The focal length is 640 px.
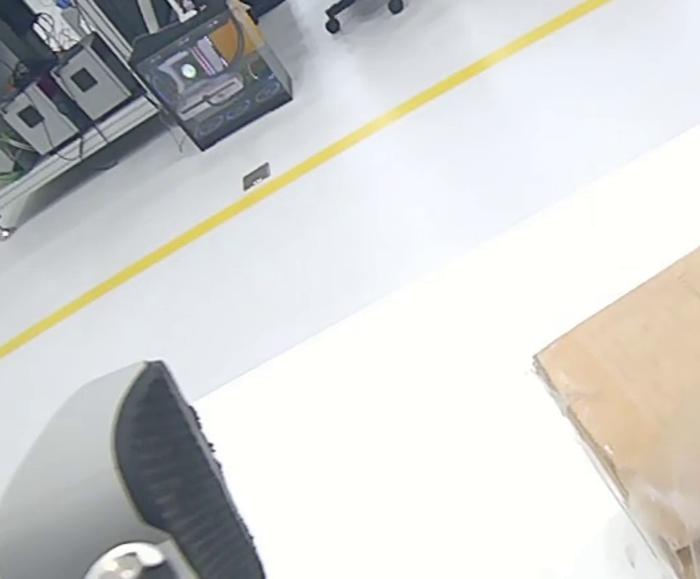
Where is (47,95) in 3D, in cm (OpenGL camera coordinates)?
(-130.7, 83.6, -328.3)

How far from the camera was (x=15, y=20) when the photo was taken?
11.796 feet

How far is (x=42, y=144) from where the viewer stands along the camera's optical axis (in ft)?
10.983

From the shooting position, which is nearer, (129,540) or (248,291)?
(129,540)

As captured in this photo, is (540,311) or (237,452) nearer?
(540,311)

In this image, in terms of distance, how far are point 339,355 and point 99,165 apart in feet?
10.688

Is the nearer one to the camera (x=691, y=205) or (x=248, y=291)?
(x=691, y=205)

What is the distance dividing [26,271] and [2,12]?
1327 mm

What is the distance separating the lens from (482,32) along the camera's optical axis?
2.483m

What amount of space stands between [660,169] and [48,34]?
3856 mm

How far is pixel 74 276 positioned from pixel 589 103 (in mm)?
2041

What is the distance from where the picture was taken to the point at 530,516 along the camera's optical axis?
0.395m

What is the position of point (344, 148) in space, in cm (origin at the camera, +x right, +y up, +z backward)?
(-1.0, 48.7, -238.0)

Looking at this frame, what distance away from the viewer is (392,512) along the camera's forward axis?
461mm

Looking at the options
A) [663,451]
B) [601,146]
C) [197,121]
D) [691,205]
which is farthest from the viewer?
[197,121]

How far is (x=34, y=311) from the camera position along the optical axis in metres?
2.755

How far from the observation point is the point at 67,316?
2.564 meters

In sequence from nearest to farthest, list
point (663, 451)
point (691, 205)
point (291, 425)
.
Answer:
point (663, 451)
point (691, 205)
point (291, 425)

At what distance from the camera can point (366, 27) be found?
3107 mm

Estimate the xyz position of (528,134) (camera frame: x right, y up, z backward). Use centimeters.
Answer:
(50.9, 45.1, -186.3)

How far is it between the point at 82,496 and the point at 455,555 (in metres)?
0.368

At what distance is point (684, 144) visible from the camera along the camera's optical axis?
1.794ft

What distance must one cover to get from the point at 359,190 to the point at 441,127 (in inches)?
13.22
